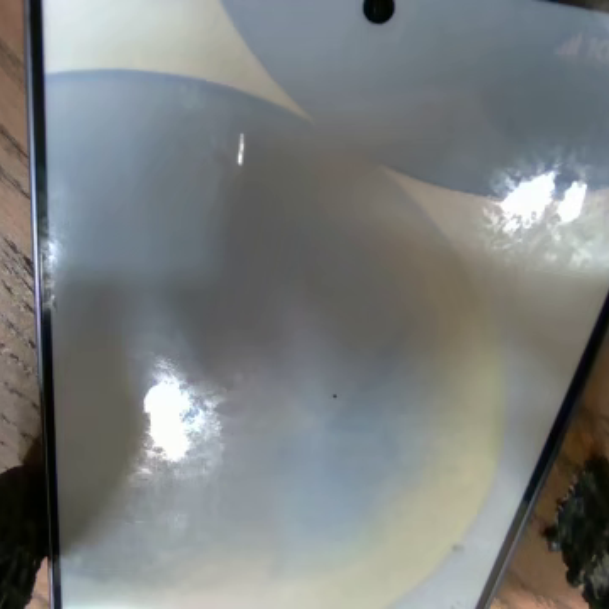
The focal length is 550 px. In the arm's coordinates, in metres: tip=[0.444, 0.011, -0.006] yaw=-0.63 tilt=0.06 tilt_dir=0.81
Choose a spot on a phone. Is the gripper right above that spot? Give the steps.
Phone: pixel (354, 178)
Where the gripper would land: (310, 499)
Offset right in the image ≈ 0.005 m
Offset up in the image ≈ 0.057 m
Image right, in the arm's axes = (cos(yaw), sin(yaw)) = (cos(-0.63), sin(-0.63)) = (0.808, -0.589)
Image up, in the arm's axes = (-sin(yaw), cos(yaw)) = (0.589, 0.808)
Move = offset right × image right + offset up × image up = 0.005 × (0.808, -0.589) + 0.057 × (0.589, 0.808) = (0.038, 0.043) m
New position = tip + move = (0.444, 0.011) + (0.038, 0.043) = (0.482, 0.054) m
Length of the move = √(0.038² + 0.043²) = 0.057 m
Lined up (within 0.02 m)? 0.057 ≥ 0.02, so no
